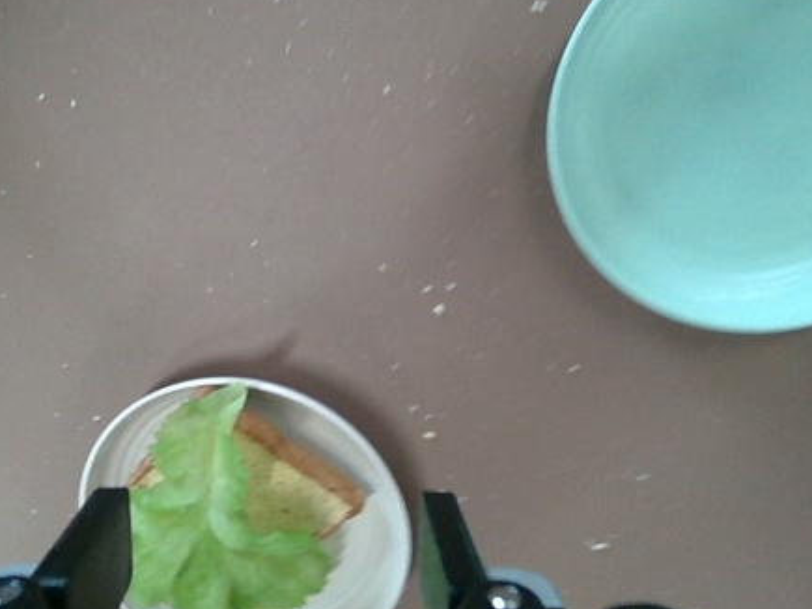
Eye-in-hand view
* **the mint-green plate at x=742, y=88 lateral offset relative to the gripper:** 0.207 m right.
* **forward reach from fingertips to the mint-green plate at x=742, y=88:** 0.185 m.
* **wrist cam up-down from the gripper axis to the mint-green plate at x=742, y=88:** 0.120 m up.
